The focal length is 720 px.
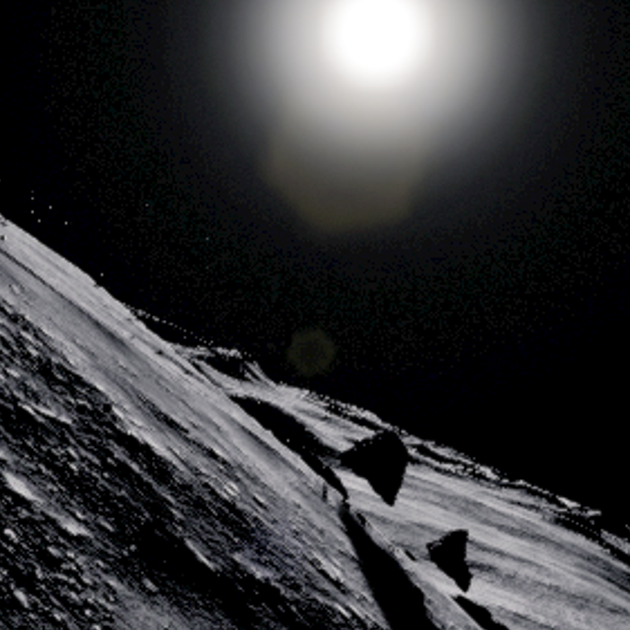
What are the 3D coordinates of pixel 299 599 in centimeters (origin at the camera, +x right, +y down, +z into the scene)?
(-6, 106, 250)

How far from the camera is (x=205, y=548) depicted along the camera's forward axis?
2261 mm

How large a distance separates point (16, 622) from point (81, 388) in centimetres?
151

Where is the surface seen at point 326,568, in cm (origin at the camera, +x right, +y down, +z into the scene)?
(5, 120, 321)

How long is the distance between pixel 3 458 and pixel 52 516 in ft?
0.69

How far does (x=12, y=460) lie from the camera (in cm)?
181

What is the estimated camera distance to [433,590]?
5367 millimetres

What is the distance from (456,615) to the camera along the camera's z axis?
16.8 feet

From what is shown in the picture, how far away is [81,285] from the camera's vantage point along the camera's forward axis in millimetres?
7990

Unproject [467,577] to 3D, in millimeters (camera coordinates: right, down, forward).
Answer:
(1869, 3244, 8411)

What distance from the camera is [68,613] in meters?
1.42

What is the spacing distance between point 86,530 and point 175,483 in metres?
0.80

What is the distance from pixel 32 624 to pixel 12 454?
632 millimetres

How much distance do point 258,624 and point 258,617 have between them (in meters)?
0.04

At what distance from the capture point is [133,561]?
183 cm

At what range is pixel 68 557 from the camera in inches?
63.4

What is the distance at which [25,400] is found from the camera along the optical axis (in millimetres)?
2204

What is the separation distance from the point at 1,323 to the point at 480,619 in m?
6.46
